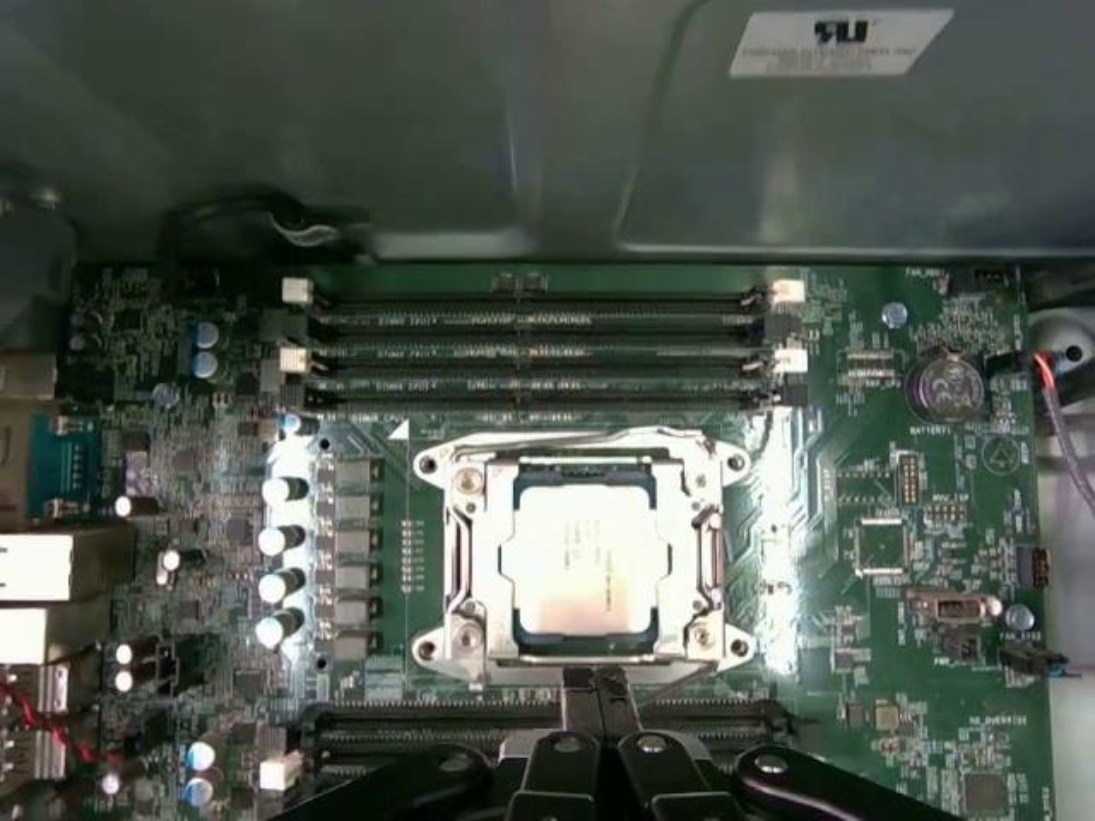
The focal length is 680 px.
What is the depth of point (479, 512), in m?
0.203
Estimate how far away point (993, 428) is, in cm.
21.2
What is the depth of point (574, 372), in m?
0.209
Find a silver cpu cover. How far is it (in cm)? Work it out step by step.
Location: (587, 551)
Endpoints: (445, 561), (723, 553)
Size in pixels = sqrt((723 - 445)**2 + (561 - 553)**2) = 278 px
Physical size ~ 8.3 cm
Distance from the camera = focal length * physical size / size in pixels = 680 * 8.3 / 278 = 20.3 cm
